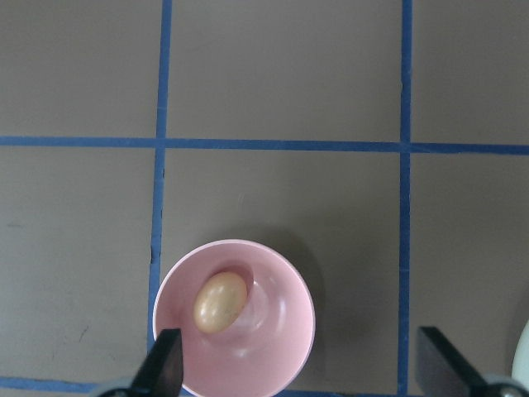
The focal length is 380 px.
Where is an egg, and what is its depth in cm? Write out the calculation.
Position in the image: (221, 298)
Edge pixels: (200, 330), (237, 274)
Apparent span = sqrt((237 - 200)**2 + (330 - 274)**2) = 67 px
Real span ~ 5.9 cm
Distance = focal length * real span / apparent span = 380 * 5.9 / 67 = 33.5 cm
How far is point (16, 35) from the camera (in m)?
0.394
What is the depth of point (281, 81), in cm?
38.0
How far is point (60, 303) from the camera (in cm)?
38.1
